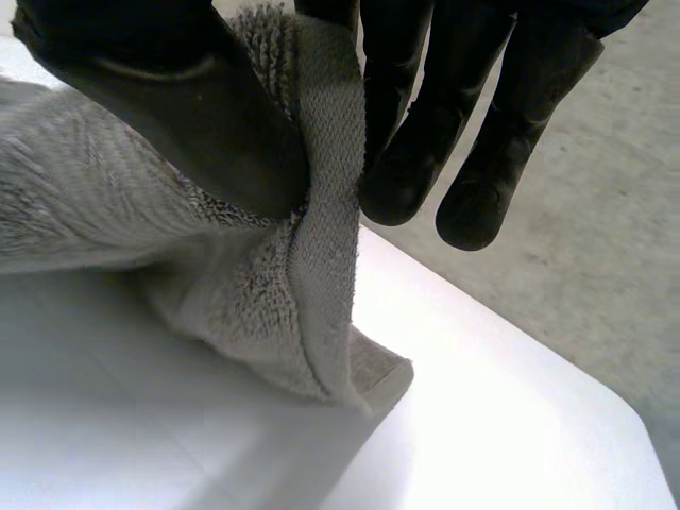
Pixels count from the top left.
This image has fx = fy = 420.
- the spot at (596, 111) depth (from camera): 57.4 cm
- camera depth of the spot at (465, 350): 54.0 cm
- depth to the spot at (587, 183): 59.4 cm
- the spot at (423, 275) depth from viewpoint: 67.9 cm
